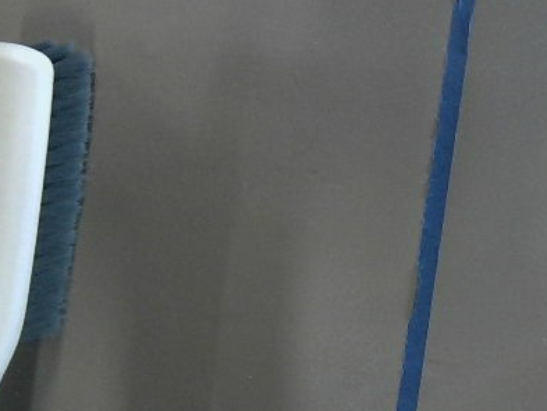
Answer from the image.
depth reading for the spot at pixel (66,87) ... 32.4 centimetres
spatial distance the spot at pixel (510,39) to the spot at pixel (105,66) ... 20.4 centimetres
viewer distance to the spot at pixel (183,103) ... 32.8 centimetres
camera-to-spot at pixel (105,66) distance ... 33.1 centimetres
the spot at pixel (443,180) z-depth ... 31.7 centimetres
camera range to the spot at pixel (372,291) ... 32.7 centimetres
